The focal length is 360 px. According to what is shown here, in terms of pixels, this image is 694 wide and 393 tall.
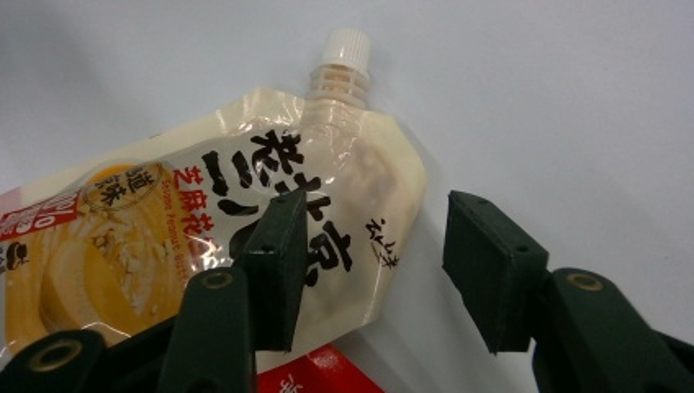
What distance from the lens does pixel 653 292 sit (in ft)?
0.375

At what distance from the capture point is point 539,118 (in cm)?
13.4

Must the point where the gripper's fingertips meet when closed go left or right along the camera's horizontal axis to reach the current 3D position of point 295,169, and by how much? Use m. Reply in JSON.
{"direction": "left", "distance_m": 0.026}

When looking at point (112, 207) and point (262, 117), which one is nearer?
point (112, 207)

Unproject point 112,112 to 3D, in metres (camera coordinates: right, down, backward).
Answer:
(-0.093, -0.034, -0.140)

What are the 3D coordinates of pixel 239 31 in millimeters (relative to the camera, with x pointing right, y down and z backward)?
(-45, -70, -150)

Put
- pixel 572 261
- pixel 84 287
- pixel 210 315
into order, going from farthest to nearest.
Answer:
pixel 572 261 > pixel 84 287 > pixel 210 315

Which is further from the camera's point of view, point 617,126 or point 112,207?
point 617,126

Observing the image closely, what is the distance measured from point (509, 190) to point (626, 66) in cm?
7.4

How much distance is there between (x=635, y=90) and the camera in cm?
13.7

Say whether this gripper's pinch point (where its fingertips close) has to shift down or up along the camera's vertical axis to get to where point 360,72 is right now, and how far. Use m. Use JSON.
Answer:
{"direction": "up", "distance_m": 0.052}

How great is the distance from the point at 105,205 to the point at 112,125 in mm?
45

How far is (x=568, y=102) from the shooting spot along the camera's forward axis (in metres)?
0.136

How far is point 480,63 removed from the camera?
0.142m

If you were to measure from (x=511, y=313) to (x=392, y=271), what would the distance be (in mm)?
37

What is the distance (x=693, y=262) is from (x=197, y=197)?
6.44 inches

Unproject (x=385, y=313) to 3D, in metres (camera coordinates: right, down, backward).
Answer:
(0.013, 0.038, -0.114)

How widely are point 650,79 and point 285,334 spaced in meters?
0.165

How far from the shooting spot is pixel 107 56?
0.148 m

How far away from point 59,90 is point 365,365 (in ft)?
0.523

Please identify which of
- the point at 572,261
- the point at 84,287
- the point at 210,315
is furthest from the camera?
the point at 572,261

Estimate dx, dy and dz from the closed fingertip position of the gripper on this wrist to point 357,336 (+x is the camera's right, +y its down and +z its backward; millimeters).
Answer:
(-5, 36, 0)

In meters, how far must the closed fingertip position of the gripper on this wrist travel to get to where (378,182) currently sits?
0.013

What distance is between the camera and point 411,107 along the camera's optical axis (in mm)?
137

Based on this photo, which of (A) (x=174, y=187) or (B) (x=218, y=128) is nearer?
(A) (x=174, y=187)

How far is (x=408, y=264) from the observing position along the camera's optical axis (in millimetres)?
119

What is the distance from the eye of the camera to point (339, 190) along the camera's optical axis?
117 mm
